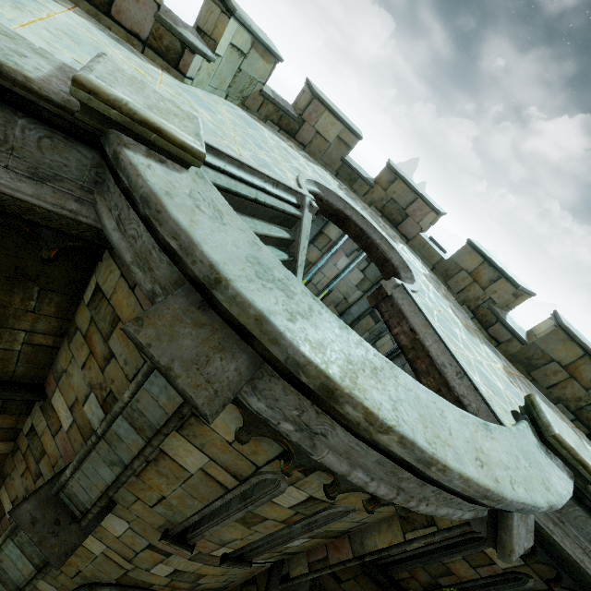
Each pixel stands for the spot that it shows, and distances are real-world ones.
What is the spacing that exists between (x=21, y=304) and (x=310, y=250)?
30.0 ft

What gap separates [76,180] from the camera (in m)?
2.69

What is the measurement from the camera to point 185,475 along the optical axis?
3586 millimetres

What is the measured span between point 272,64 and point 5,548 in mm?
10534

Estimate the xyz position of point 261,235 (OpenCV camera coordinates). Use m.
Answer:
(-0.50, -0.89, 4.43)

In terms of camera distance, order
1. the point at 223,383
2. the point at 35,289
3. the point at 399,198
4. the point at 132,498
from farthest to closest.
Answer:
the point at 399,198
the point at 132,498
the point at 35,289
the point at 223,383

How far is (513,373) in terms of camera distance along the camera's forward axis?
6898mm

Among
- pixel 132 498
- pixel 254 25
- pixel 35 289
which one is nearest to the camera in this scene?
pixel 35 289

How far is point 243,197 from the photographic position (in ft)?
13.4

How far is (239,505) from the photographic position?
364 cm

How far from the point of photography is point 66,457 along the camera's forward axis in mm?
4520

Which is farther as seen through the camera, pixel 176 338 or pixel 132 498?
pixel 132 498

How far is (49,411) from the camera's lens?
184 inches

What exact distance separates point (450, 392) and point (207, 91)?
718 cm

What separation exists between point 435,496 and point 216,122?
5.88 meters

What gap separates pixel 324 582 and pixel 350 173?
37.5 feet

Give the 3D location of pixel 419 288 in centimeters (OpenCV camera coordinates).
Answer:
(262, -15, 623)

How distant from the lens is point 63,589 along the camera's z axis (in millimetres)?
5793

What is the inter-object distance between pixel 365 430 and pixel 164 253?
1924 millimetres

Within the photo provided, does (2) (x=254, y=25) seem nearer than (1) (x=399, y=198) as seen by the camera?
Yes

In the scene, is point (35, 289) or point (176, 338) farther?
point (35, 289)

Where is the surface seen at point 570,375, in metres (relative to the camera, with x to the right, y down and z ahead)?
(6.65, 1.93, 7.16)

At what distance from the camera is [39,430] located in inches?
193
